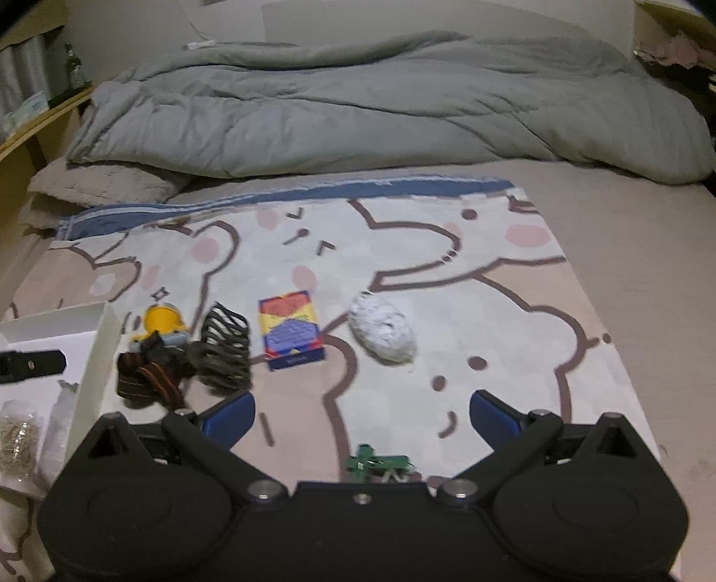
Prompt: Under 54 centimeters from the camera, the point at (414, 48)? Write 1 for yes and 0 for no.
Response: 0

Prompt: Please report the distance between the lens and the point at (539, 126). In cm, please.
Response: 56 centimeters

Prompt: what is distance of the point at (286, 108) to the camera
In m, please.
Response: 0.59 meters

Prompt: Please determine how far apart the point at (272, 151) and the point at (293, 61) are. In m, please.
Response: 0.35 meters

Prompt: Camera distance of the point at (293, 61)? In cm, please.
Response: 68 centimeters

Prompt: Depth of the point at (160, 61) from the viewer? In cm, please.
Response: 60 centimeters

